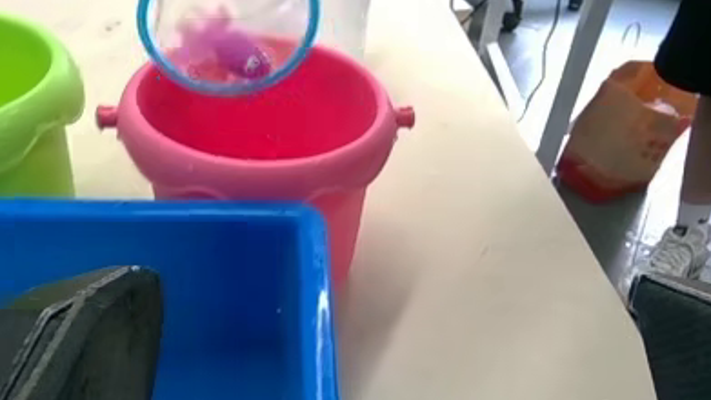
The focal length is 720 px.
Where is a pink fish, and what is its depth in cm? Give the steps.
Position in the image: (208, 40)
Edges: (177, 28), (264, 53)
Size in the image = √((264 - 177)² + (53 - 28)²) = 91 px
True size ≈ 3.7 cm
Distance from the camera = focal length × true size / size in the image = 720 × 3.7 / 91 = 29.3 cm
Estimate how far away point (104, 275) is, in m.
0.08
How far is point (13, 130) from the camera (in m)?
0.29
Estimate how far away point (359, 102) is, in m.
0.34
